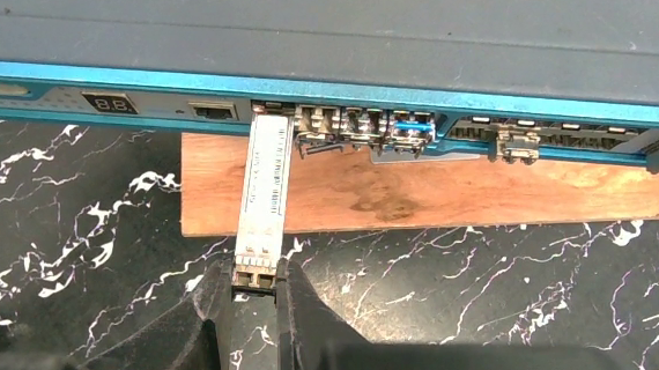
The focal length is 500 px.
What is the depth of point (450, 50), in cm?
14.6
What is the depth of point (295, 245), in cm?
45.1
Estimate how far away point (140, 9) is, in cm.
15.2
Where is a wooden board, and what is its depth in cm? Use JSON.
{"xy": [438, 193], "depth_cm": 44.8}
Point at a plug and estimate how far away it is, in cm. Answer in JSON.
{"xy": [265, 184], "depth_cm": 14.7}
